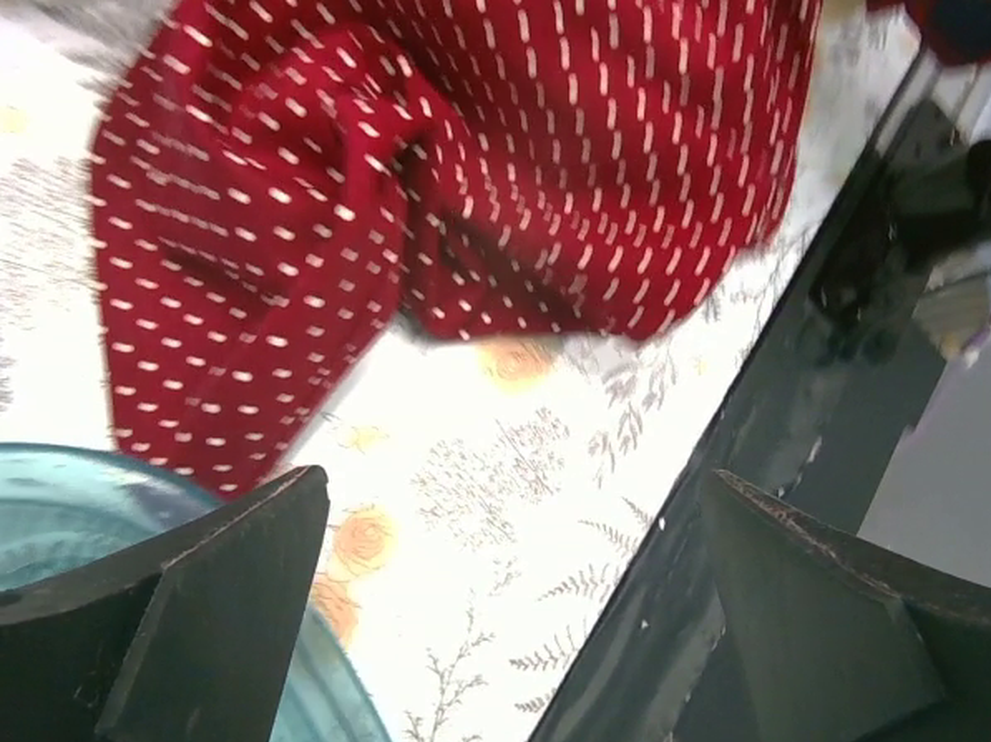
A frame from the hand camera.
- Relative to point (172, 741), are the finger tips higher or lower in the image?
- In the image, the finger tips appear higher than point (172, 741).
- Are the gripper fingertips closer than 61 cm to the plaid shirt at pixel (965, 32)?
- yes
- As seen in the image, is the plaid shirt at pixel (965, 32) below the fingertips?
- No.
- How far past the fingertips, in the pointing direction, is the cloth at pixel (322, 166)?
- Roughly 15.0 cm ahead of the tips.
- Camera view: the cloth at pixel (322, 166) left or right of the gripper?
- Left, I think.
